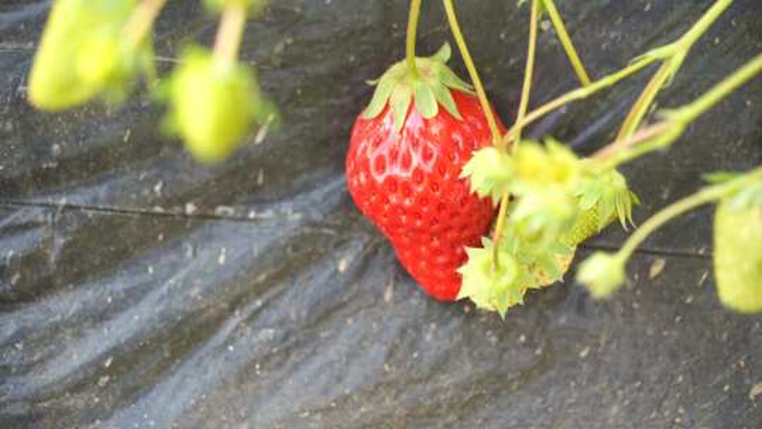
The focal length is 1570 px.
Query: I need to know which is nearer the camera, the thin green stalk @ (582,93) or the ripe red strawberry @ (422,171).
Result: thin green stalk
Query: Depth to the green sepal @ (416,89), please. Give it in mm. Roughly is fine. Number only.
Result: 345
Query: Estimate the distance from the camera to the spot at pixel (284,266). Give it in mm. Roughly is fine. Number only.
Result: 420
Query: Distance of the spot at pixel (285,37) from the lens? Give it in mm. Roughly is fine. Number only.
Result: 387
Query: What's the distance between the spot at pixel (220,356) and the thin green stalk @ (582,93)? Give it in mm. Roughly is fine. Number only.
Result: 177
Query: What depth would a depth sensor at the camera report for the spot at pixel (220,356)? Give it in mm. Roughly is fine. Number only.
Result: 426
